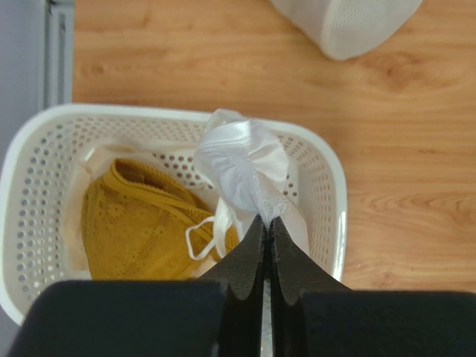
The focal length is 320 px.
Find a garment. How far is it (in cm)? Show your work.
Position in the image: (141, 209)
Edge pixels: (81, 219), (204, 219)
Size in the image = 204 − 81 = 123 px
Real size ≈ 12.9 cm
Distance = focal length × real size ÷ size in the image = 320 × 12.9 ÷ 123 = 33.6 cm
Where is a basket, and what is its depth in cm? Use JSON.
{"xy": [29, 259], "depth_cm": 35.2}
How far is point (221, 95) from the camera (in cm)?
42.3
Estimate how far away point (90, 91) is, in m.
0.42
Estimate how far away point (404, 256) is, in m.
0.42
